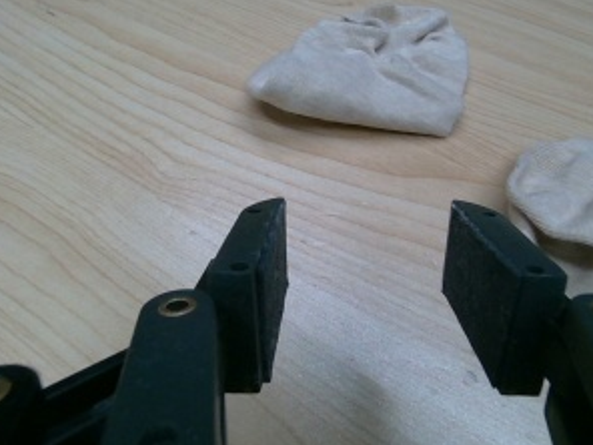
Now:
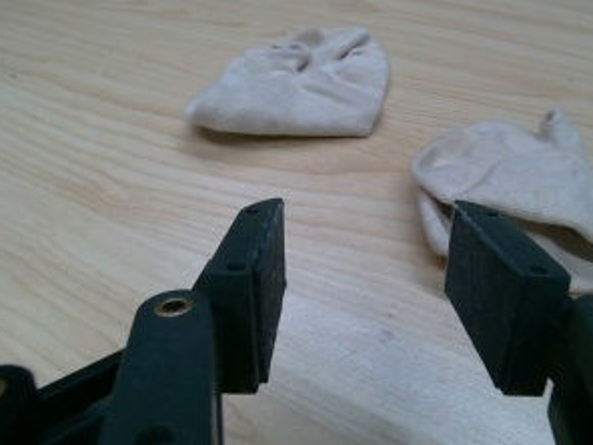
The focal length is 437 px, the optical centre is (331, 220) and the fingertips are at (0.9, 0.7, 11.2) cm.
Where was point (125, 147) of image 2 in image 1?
[177, 115]
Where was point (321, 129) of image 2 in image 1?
[399, 123]
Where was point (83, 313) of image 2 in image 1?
[130, 310]
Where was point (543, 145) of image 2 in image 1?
out of view
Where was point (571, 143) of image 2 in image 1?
out of view
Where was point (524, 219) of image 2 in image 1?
out of view
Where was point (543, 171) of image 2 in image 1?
out of view
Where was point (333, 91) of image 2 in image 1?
[415, 81]
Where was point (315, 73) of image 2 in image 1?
[395, 57]
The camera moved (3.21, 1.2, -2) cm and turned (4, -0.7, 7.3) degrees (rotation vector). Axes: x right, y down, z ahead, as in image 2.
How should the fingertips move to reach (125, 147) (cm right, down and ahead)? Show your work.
Match in image 1: (177, 115)
Lens distortion: small
Without the rotation = (177, 115) rotated by (-4, 0.7, -7.3) degrees = (175, 167)
Disparity in x = 175 - 125 = 50 px
Pixels from centre = 175 - 331 = -156 px
Depth = (focal length * move right - pixels from centre * move ahead) / disparity = (437 * 3.21 - (-156) * (-2)) / 50 = (1402.77 - 312) / 50 = 1090.77 / 50 = 21.8 cm
Right of the camera = (x - centre x) * depth / focal length = (125 - 331) * 21.8 / 437 = -10.3 cm
Down from the camera = (y - centre y) * depth / focal length = (147 - 220) * 21.8 / 437 = -3.6 cm
From the fingertips = (right, down, depth) - fingertips = (-10.3, -3.6, 21.8) - (0.9, 0.7, 11.2) = (-11.2, -4.3, 10.6) cm
Would closing now pinch that exact spot? no
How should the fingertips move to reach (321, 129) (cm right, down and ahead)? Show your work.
Match in image 1: (399, 123)
Lens distortion: small
Without the rotation = (399, 123) rotated by (-4, 0.7, -7.3) degrees = (393, 146)
Disparity in x = 393 - 321 = 72 px
Pixels from centre = 393 - 331 = 62 px
Depth = (focal length * move right - pixels from centre * move ahead) / disparity = (437 * 3.21 - 62 * (-2)) / 72 = (1402.77 - (-124)) / 72 = 1526.77 / 72 = 21.2 cm
Right of the camera = (x - centre x) * depth / focal length = (321 - 331) * 21.2 / 437 = -0.5 cm
Down from the camera = (y - centre y) * depth / focal length = (129 - 220) * 21.2 / 437 = -4.4 cm
From the fingertips = (right, down, depth) - fingertips = (-0.5, -4.4, 21.2) - (0.9, 0.7, 11.2) = (-1.4, -5.1, 10.0) cm
Would closing now pinch that exact spot? no
